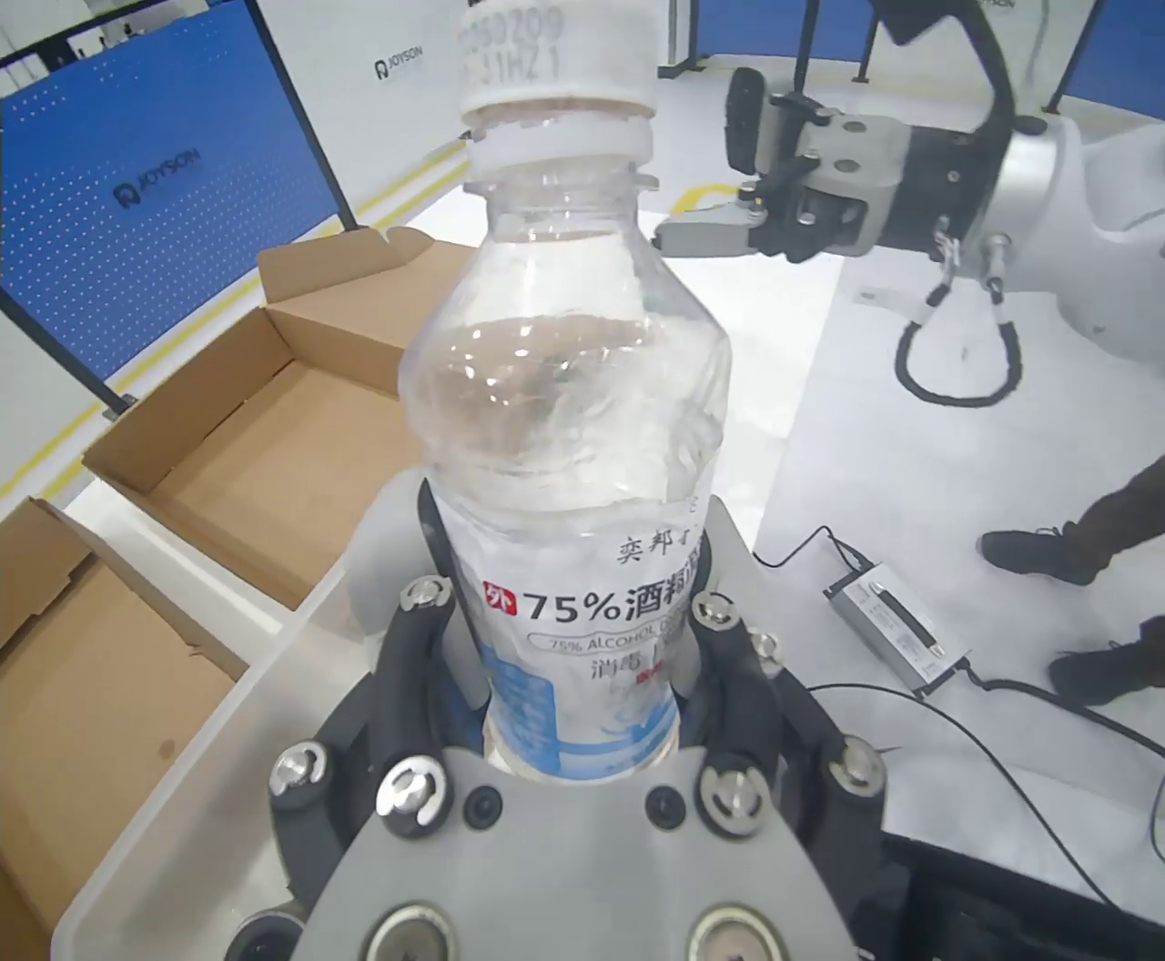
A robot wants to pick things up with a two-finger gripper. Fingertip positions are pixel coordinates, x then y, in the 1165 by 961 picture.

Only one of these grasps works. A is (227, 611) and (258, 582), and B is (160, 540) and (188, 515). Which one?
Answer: B

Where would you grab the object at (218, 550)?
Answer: [[186, 558], [211, 531]]

